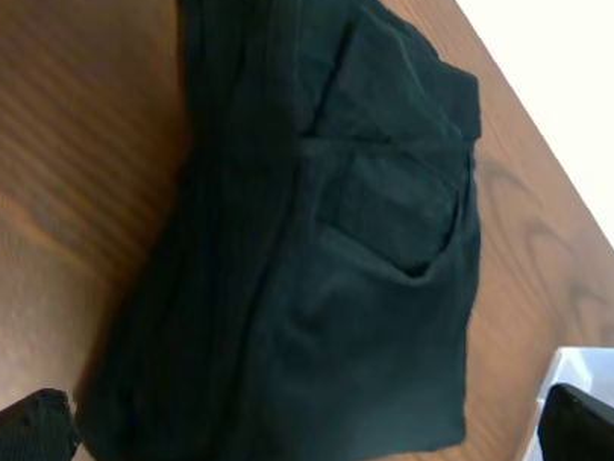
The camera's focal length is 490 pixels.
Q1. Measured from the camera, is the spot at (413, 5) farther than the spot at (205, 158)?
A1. yes

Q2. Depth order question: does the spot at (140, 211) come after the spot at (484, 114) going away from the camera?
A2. no

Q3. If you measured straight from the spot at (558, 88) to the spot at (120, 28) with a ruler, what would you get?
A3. 39.3 centimeters

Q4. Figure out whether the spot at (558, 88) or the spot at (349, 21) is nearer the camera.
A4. the spot at (349, 21)

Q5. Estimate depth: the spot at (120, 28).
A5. 24.5 centimeters

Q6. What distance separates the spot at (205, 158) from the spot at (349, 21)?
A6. 9.8 centimeters

